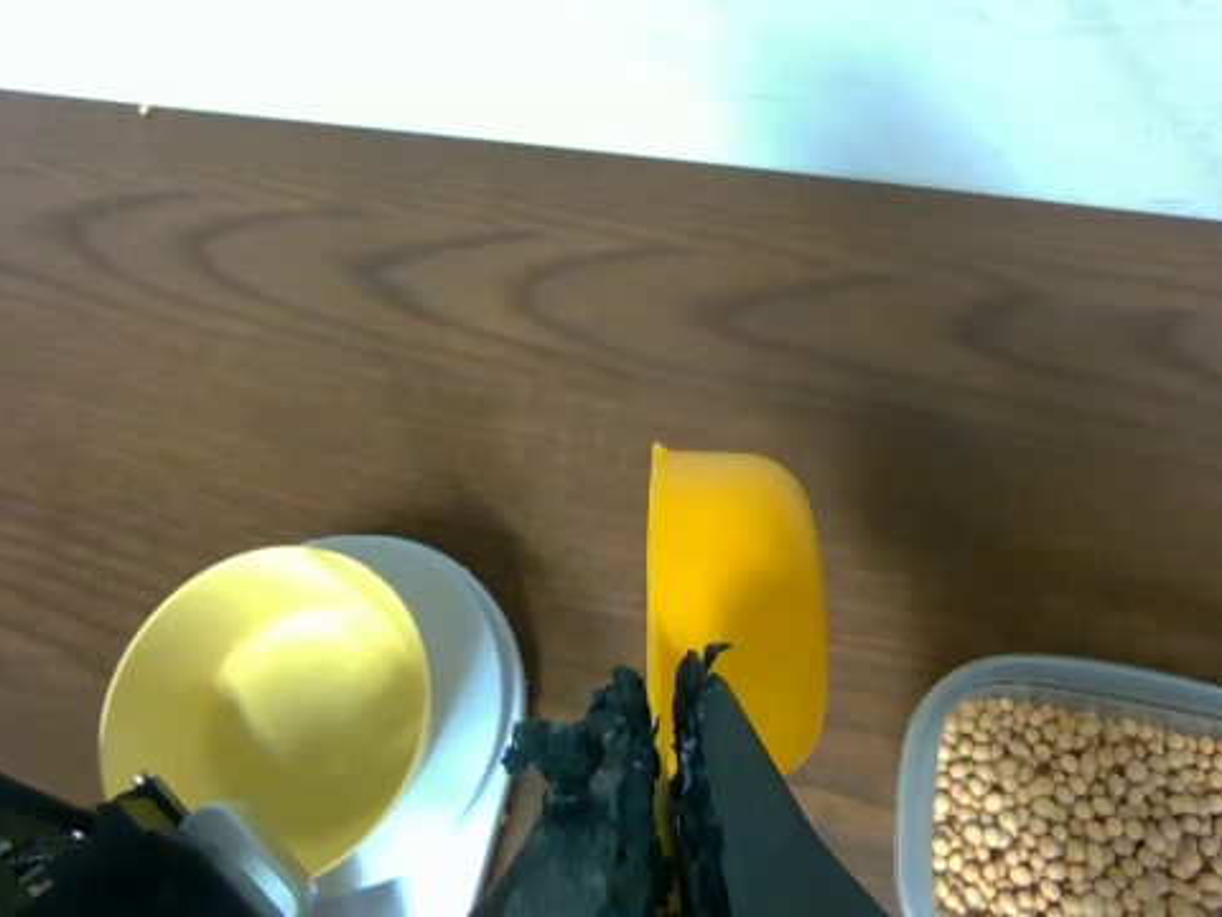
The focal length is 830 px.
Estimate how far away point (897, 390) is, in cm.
42.2
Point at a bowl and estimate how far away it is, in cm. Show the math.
Position in the image: (271, 689)
Endpoints: (136, 639), (423, 752)
Size in the image = √((423 − 136)² + (752 − 639)²) = 308 px
Real size ≈ 11.4 cm
Depth = focal length × real size ÷ size in the image = 830 × 11.4 ÷ 308 = 30.7 cm
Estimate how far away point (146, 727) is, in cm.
30.5
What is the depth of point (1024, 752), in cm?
30.0
